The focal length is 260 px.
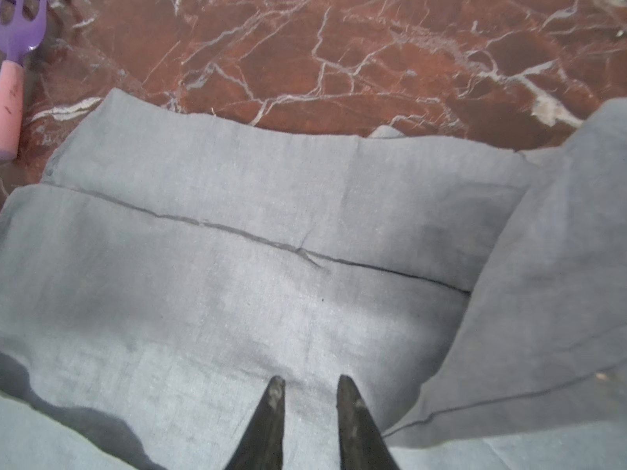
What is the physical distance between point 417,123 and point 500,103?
0.07 metres

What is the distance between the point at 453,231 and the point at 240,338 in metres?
0.17

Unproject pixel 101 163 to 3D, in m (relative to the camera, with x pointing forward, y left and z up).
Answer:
(0.252, 0.205, 0.064)

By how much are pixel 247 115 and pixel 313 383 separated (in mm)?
223

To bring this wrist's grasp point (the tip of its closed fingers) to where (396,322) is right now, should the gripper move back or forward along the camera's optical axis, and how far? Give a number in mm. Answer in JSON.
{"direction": "forward", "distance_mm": 89}

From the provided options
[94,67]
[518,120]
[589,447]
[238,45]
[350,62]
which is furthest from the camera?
[94,67]

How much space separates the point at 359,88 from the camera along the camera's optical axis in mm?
237

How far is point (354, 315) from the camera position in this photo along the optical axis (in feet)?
0.62

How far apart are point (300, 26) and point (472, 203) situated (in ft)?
0.74

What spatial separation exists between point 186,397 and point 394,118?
0.876ft

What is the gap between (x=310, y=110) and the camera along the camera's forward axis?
23.9cm

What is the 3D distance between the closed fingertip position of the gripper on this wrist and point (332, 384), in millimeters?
107

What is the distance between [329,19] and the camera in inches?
10.10

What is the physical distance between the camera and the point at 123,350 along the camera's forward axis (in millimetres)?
211

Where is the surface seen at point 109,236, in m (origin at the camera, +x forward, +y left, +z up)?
(0.231, 0.182, -0.001)

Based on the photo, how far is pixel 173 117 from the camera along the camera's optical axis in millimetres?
256

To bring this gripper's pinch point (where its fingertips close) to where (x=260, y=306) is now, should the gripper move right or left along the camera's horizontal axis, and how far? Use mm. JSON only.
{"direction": "left", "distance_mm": 39}

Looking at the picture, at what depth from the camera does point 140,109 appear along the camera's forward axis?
10.48 inches

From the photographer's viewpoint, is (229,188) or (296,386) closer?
(296,386)

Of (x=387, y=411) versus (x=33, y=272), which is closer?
(x=387, y=411)

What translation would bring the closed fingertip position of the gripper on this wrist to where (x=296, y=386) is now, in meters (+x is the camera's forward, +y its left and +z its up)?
(0.097, 0.009, -0.052)

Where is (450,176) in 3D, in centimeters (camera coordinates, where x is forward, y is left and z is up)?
(18.0, -9.2, 3.7)

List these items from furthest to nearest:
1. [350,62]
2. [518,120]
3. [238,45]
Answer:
[238,45]
[350,62]
[518,120]

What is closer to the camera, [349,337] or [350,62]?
[349,337]

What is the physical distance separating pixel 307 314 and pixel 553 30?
29.2cm

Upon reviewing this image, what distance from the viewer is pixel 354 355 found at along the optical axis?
18.8 cm

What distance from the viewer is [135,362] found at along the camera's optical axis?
210 mm
